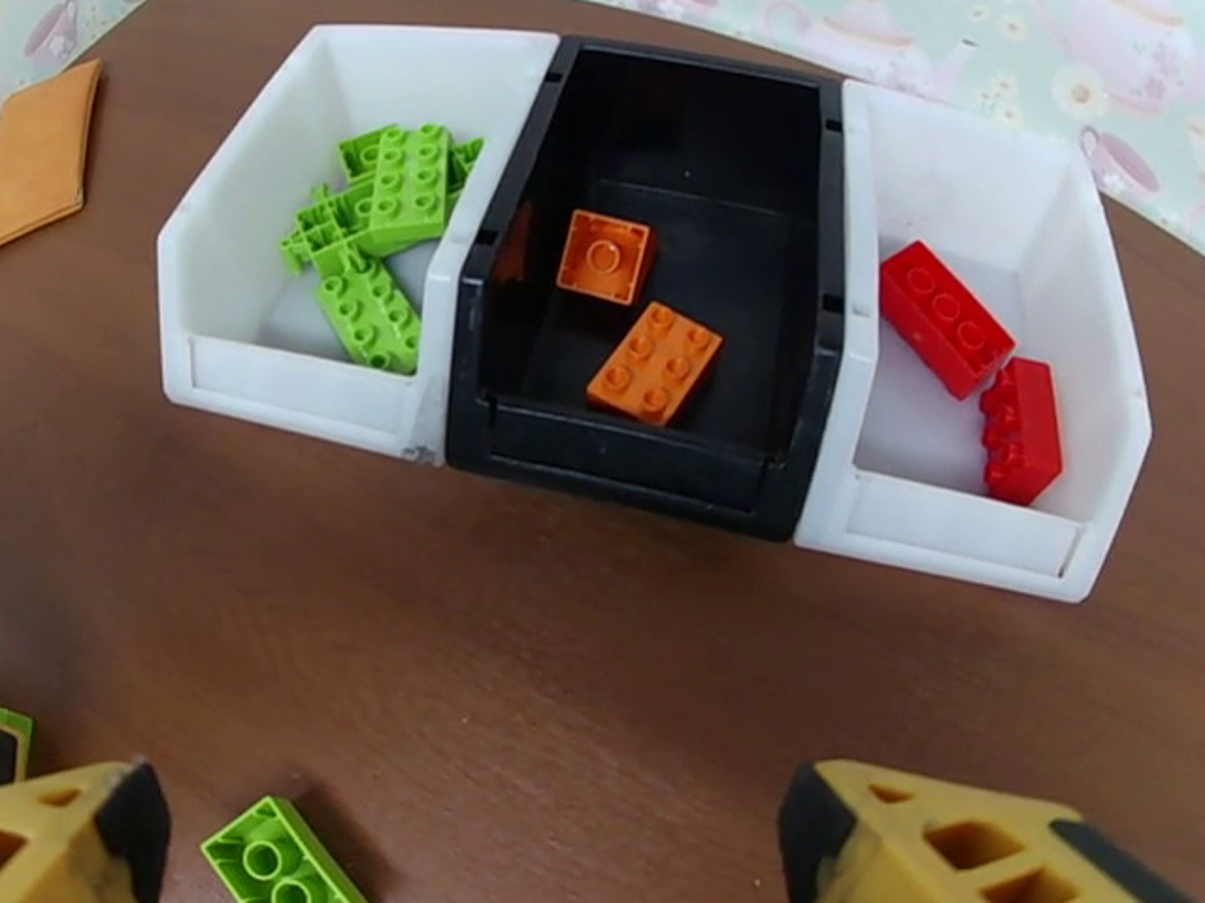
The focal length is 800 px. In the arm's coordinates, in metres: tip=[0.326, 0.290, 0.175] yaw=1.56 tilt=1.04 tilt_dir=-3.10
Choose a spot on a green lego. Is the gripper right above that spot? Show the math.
Green lego: pixel (281, 875)
Where the gripper would land: (546, 843)
Offset right in the image ≈ -0.083 m
Offset up in the image ≈ -0.014 m
Image right, in the arm's axes = (cos(yaw), sin(yaw)) = (cos(1.56), sin(1.56)) = (0.011, 1.000)
Image up, in the arm's axes = (-sin(yaw), cos(yaw)) = (-1.000, 0.011)
Move = offset right × image right + offset up × image up = -0.083 × (0.011, 1.000) + (-0.014) × (-1.000, 0.011) = (0.013, -0.083) m
Goal = tip + move = (0.326, 0.290) + (0.013, -0.083) = (0.339, 0.207) m
Distance to move = √(0.013² + (-0.083)²) = 0.084 m
Lined up (within 0.02 m)? 0.084 ≥ 0.02, so no
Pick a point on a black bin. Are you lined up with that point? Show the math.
Black bin: pixel (711, 151)
Where the gripper would land: (546, 843)
Offset right in the image ≈ 0.084 m
Offset up in the image ≈ 0.265 m
Image right, in the arm's axes = (cos(yaw), sin(yaw)) = (cos(1.56), sin(1.56)) = (0.011, 1.000)
Image up, in the arm's axes = (-sin(yaw), cos(yaw)) = (-1.000, 0.011)
Move = offset right × image right + offset up × image up = 0.084 × (0.011, 1.000) + 0.265 × (-1.000, 0.011) = (-0.264, 0.087) m
Goal = tip + move = (0.326, 0.290) + (-0.264, 0.087) = (0.062, 0.377) m
Distance to move = √((-0.264)² + 0.087²) = 0.278 m
Lined up (within 0.02 m)? 0.278 ≥ 0.02, so no
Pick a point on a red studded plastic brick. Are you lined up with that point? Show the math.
Red studded plastic brick: pixel (957, 338)
Where the gripper would land: (546, 843)
Offset right in the image ≈ 0.173 m
Offset up in the image ≈ 0.167 m
Image right, in the arm's axes = (cos(yaw), sin(yaw)) = (cos(1.56), sin(1.56)) = (0.011, 1.000)
Image up, in the arm's axes = (-sin(yaw), cos(yaw)) = (-1.000, 0.011)
Move = offset right × image right + offset up × image up = 0.173 × (0.011, 1.000) + 0.167 × (-1.000, 0.011) = (-0.165, 0.175) m
Goal = tip + move = (0.326, 0.290) + (-0.165, 0.175) = (0.161, 0.465) m
Distance to move = √((-0.165)² + 0.175²) = 0.241 m
Lined up (within 0.02 m)? 0.241 ≥ 0.02, so no
